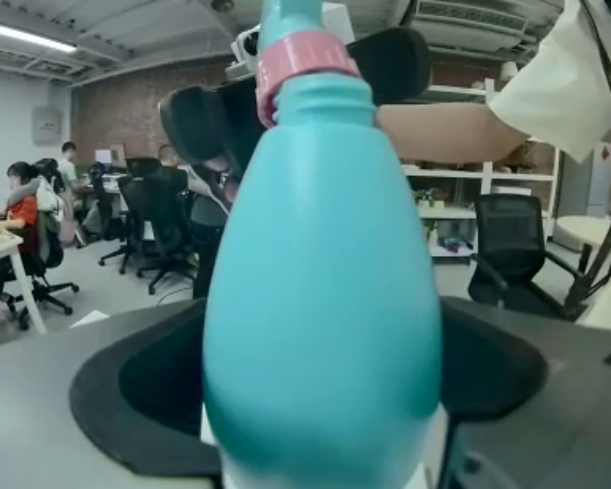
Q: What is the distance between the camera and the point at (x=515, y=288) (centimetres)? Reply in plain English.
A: I'd estimate 119cm.
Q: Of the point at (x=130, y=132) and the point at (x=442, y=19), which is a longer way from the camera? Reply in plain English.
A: The point at (x=130, y=132) sits farther back.
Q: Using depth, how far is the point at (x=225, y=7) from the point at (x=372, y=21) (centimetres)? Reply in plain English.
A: My estimate is 188cm.
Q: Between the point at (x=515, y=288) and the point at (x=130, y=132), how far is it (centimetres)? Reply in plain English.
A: They're about 490cm apart.
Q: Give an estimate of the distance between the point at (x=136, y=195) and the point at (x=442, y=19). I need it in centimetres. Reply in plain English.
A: Looks like 330cm.
